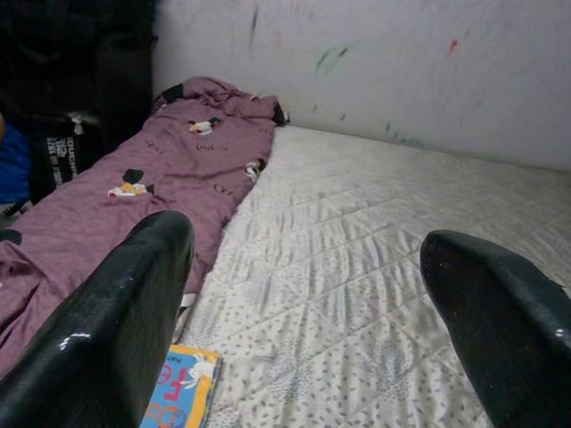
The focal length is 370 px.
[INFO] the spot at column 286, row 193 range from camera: 98 centimeters
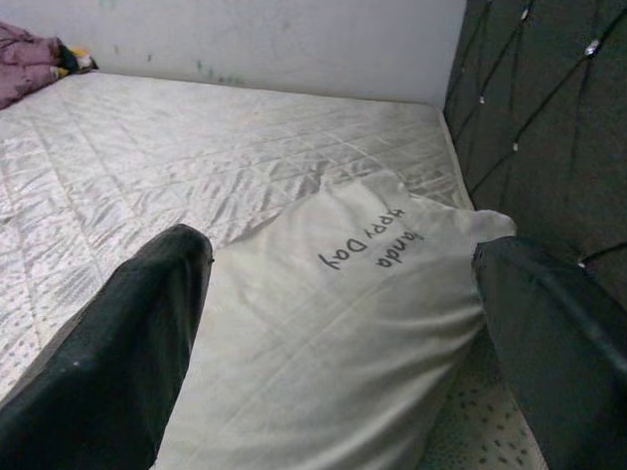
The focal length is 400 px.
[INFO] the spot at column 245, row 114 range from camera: 120 centimeters
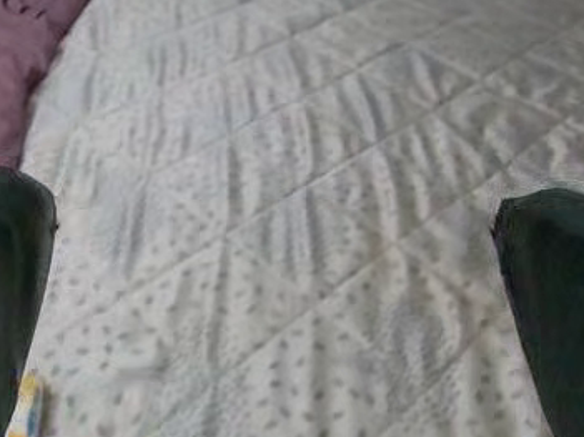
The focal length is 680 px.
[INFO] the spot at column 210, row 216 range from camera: 56 centimeters
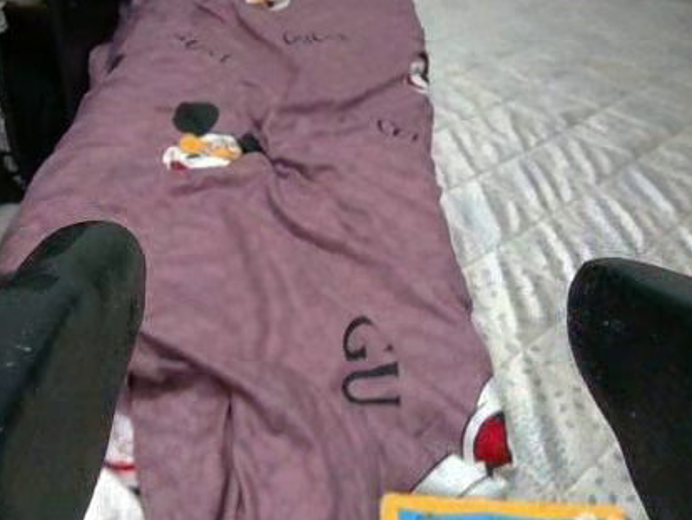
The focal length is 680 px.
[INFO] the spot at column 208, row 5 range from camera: 99 centimeters
